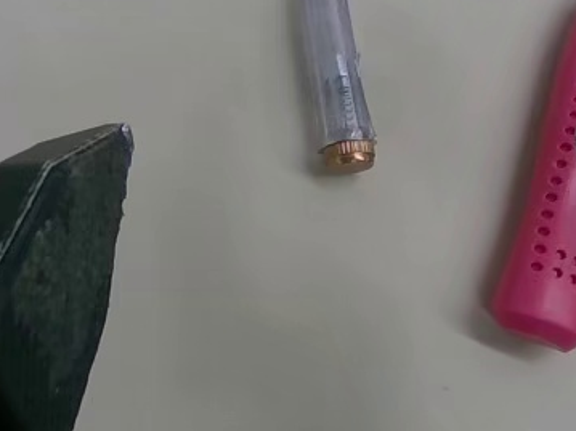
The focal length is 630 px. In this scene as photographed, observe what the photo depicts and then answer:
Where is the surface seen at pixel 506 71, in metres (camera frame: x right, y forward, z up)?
(0.058, 0.161, 0.038)

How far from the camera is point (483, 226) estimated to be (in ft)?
0.49

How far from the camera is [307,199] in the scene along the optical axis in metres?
0.15

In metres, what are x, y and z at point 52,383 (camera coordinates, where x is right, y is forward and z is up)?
(-0.025, 0.070, -0.018)

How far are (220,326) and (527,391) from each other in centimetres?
7.0

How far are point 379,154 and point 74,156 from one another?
90mm

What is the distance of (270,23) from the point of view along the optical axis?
159mm

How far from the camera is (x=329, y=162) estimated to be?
14.9 cm

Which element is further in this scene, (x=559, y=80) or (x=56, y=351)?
(x=559, y=80)

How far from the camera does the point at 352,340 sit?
141mm

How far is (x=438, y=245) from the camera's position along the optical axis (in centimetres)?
14.9

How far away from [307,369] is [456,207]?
0.05m

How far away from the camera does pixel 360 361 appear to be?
140 millimetres

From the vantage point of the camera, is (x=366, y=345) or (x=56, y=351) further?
(x=366, y=345)

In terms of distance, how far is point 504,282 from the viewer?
145mm

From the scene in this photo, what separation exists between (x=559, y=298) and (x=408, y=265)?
1.36 inches

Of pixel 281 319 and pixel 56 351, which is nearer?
pixel 56 351

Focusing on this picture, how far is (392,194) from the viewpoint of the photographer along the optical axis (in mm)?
151

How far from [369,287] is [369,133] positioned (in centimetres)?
3.7

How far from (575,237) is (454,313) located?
3.3 centimetres

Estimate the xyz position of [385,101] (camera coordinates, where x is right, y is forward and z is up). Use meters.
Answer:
(0.025, 0.156, 0.029)
